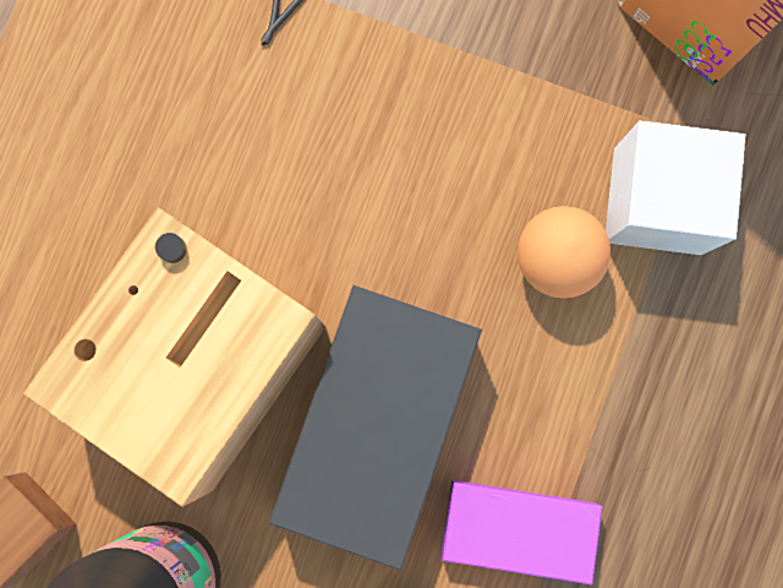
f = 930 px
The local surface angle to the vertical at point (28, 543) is 90 degrees.
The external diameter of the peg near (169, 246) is 1.2cm.
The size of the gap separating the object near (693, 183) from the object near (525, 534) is 12.5cm.
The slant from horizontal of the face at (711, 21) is 90 degrees.
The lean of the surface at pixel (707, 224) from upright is 90 degrees.
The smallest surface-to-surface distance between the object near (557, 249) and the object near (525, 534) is 9.2cm.
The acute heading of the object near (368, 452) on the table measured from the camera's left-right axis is 71 degrees.
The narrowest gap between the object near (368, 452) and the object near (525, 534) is 1.2cm.
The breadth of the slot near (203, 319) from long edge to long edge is 0.8cm.
